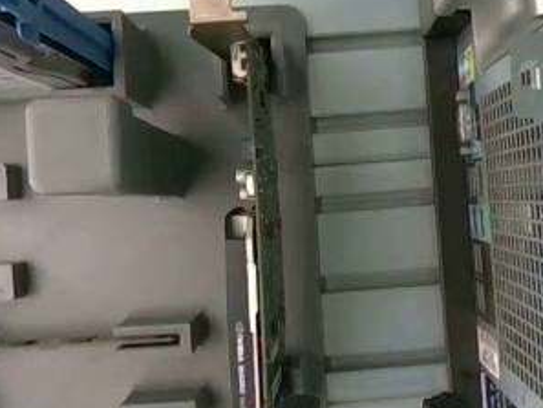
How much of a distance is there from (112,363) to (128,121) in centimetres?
16.7

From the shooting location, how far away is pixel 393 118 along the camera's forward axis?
349mm

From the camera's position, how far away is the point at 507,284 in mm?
269

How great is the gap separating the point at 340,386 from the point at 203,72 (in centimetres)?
16.8

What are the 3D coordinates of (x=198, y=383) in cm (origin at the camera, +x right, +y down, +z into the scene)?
(-3.5, 8.7, 35.4)

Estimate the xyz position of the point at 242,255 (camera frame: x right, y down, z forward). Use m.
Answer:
(-0.010, 0.019, 0.275)

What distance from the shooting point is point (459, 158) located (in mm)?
329

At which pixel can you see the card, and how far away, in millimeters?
[264, 249], 282 millimeters

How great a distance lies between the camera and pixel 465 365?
1.092 feet

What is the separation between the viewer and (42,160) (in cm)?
21.6

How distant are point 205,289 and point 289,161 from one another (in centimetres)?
7.4

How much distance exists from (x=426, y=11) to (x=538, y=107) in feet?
0.445

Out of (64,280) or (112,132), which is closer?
(112,132)

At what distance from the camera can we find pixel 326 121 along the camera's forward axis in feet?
1.158

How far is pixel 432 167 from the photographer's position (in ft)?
1.102

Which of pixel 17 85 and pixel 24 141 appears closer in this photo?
pixel 17 85

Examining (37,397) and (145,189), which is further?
(37,397)

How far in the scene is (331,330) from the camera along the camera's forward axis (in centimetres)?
35.5
